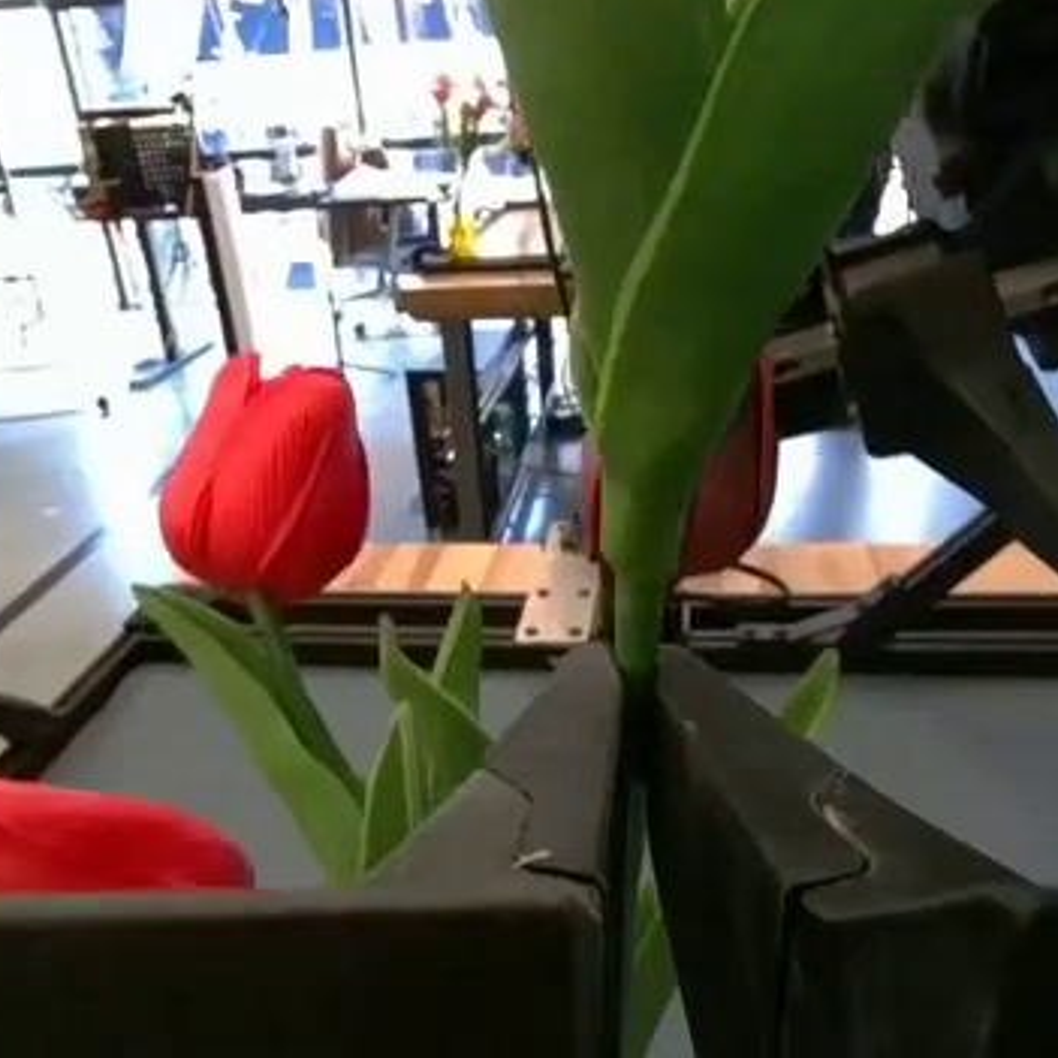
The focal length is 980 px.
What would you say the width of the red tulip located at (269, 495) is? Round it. 0.04 meters
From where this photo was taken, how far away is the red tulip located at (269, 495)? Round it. 0.18 meters
